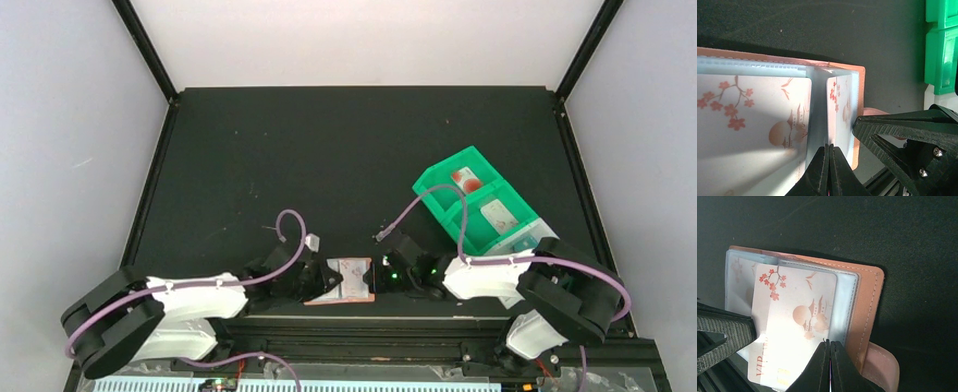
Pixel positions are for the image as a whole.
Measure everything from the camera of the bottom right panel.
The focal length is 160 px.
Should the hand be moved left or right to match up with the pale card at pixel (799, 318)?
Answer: left
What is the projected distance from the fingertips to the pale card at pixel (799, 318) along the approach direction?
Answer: around 1.6 cm
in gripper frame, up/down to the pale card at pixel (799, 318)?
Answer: 1.1 cm up
